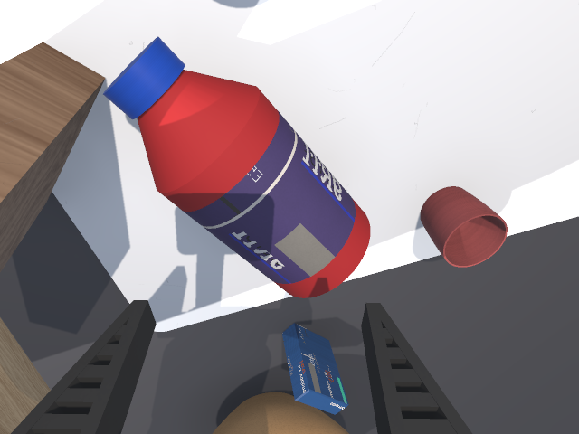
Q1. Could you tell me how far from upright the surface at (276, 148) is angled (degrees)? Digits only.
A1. 42

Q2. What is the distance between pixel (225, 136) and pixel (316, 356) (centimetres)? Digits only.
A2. 19.7

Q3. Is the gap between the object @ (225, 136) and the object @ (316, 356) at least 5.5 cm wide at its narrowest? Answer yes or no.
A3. Yes

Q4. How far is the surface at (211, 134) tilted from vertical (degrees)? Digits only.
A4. 50

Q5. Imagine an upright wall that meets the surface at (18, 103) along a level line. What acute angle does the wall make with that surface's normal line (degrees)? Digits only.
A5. 90

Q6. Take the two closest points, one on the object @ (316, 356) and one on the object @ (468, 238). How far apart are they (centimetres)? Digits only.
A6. 11.7

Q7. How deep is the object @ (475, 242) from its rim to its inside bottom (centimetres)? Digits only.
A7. 3.3

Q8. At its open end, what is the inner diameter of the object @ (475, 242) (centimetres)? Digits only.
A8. 3.7

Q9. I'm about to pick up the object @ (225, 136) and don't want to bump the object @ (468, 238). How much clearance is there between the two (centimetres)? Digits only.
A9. 5.2

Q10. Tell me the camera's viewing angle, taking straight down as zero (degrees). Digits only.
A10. 36

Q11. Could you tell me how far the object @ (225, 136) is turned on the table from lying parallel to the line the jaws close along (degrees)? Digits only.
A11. 51

